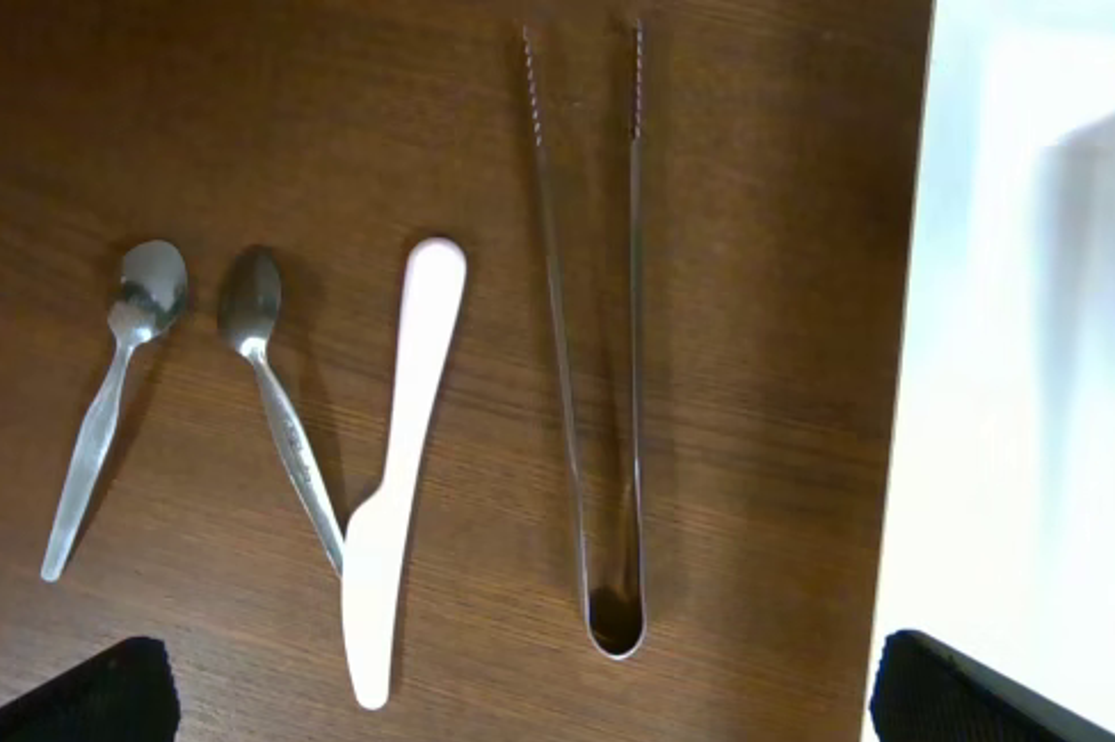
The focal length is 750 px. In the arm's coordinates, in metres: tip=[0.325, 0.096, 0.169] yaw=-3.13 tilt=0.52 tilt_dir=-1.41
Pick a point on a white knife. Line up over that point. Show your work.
White knife: at (378, 528)
Where the gripper would land: (568, 532)
Offset right in the picture ≈ -0.071 m
Offset up in the picture ≈ 0.001 m
Picture right, in the arm's axes = (cos(yaw), sin(yaw)) = (cos(-3.13), sin(-3.13)) = (-1.000, -0.012)
Picture up, in the arm's axes = (-sin(yaw), cos(yaw)) = (0.012, -1.000)
Move = offset right * picture right + offset up * picture up = -0.071 * (-1.000, -0.012) + 0.001 * (0.012, -1.000) = (0.071, 0.000) m
New position = tip + move = (0.325, 0.096) + (0.071, 0.000) = (0.396, 0.096) m
Distance to move = sqrt(0.071^2 + 0.000^2) = 0.071 m
Lined up already (within 0.02 m)? 0.071 >= 0.02, so no
